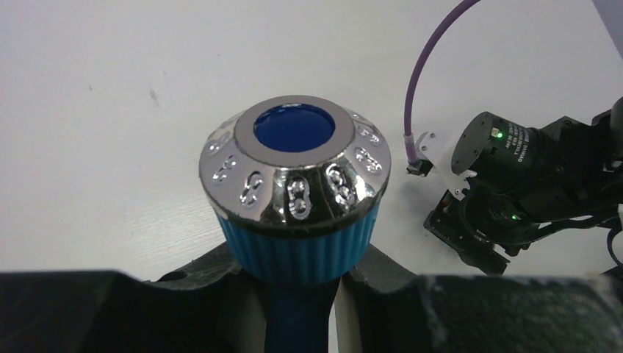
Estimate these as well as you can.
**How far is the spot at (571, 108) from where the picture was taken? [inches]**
21.6 inches.

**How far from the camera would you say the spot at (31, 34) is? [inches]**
15.4 inches.

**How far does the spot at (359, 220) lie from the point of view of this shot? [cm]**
6.9 centimeters.

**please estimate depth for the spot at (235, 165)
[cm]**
7.0 centimeters.

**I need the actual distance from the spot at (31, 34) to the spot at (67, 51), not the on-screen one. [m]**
0.045 meters.

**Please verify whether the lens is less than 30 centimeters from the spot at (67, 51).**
No.

